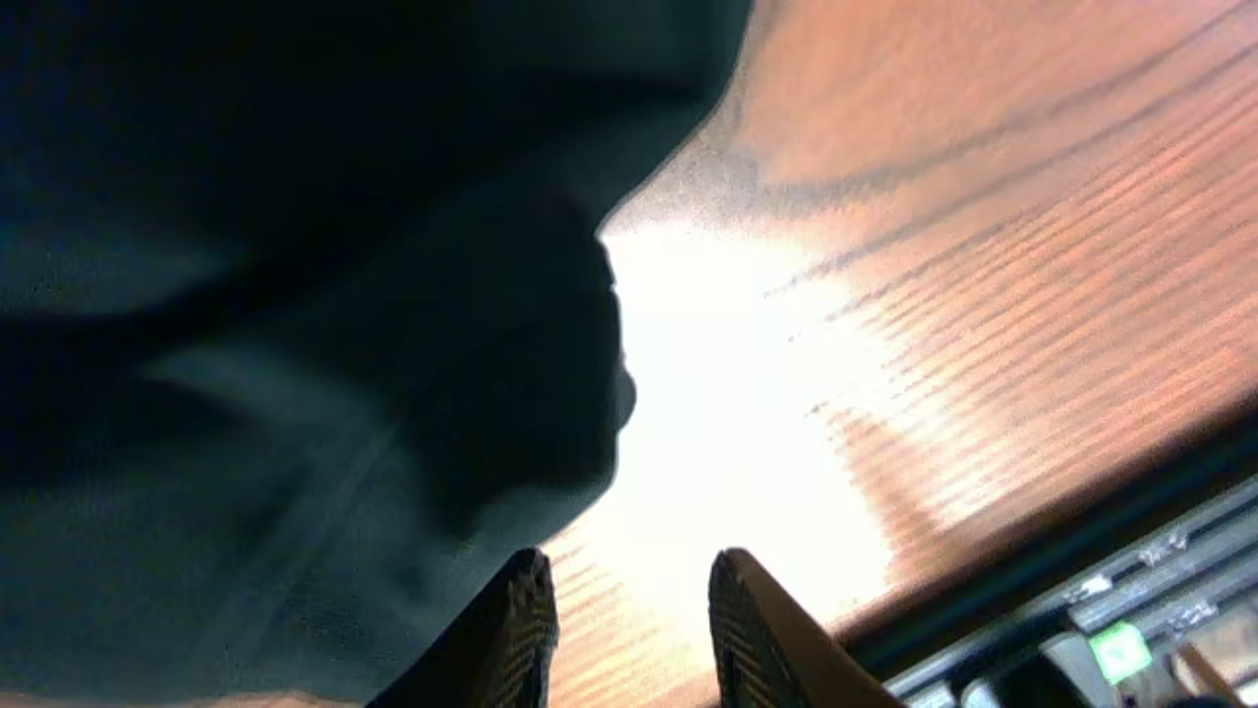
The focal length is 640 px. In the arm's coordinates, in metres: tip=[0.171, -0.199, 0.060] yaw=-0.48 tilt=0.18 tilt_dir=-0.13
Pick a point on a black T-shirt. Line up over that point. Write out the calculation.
Black T-shirt: at (317, 390)
Where the gripper would land: (581, 374)
Offset right in the image ≈ -0.064 m
Offset up in the image ≈ 0.000 m
Image right, in the arm's axes = (cos(yaw), sin(yaw)) = (cos(-0.48), sin(-0.48)) = (0.887, -0.462)
Image up, in the arm's axes = (-sin(yaw), cos(yaw)) = (0.462, 0.887)
Move = offset right * image right + offset up * image up = -0.064 * (0.887, -0.462) + 0.000 * (0.462, 0.887) = (-0.057, 0.030) m
New position = tip + move = (0.171, -0.199) + (-0.057, 0.030) = (0.114, -0.169) m
Length of the move = sqrt((-0.057)^2 + 0.030^2) = 0.064 m
Lined up before moving (within 0.02 m)? 0.064 >= 0.02, so no
